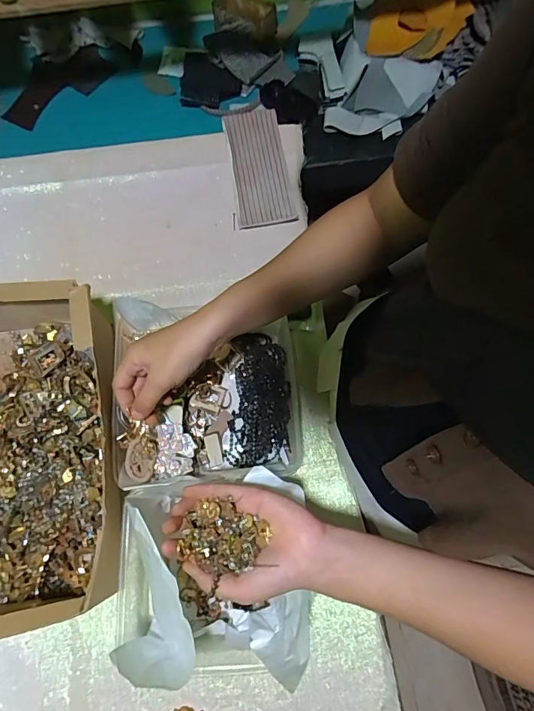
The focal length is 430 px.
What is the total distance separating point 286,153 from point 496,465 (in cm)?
53.1

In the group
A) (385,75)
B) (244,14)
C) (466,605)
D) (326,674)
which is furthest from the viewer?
(244,14)

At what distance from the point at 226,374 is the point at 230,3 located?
75.5 centimetres

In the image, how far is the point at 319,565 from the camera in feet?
1.071

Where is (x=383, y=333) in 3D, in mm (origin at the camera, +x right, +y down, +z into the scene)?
(91, -18, 341)

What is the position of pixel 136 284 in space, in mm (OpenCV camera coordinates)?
(-176, -96, 567)

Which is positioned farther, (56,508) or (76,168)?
(76,168)

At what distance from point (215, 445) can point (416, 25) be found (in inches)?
30.95

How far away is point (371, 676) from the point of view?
0.440 meters

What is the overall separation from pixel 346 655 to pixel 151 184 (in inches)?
24.61

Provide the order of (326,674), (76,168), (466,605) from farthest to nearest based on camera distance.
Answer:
(76,168), (326,674), (466,605)

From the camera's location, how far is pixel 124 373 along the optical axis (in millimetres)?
390

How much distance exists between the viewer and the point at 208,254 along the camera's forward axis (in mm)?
587

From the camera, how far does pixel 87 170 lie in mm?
595

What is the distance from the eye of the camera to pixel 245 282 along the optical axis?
0.387 m

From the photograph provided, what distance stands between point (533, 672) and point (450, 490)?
13.9cm

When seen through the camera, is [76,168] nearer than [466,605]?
No

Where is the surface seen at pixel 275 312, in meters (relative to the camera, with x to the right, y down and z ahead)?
(0.007, -0.040, 0.401)

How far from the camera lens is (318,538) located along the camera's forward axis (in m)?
0.332

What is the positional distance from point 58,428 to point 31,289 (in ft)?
0.514

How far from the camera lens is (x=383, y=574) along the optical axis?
1.060 feet

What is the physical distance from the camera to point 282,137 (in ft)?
2.044

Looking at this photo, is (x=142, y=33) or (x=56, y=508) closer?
(x=56, y=508)
